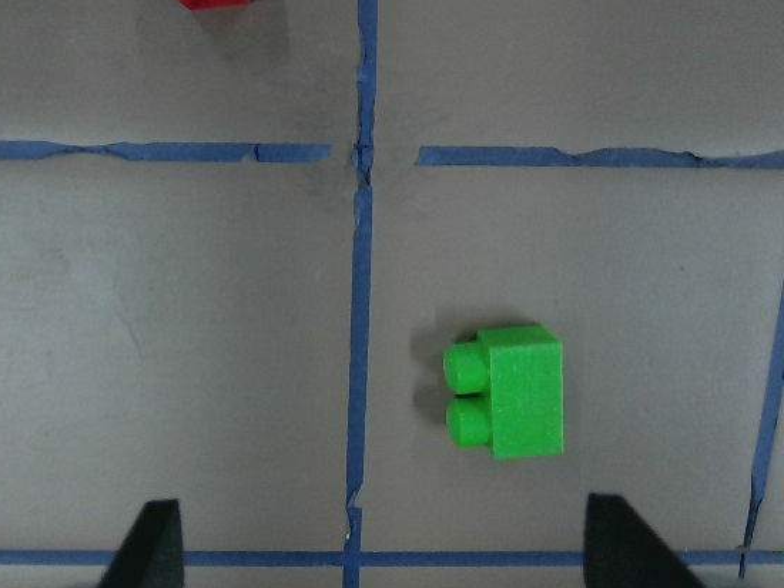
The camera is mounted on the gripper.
How far is the fingertip position from the green brick? No need to be exact. Tell me briefly.
=> About 201 mm straight-line.
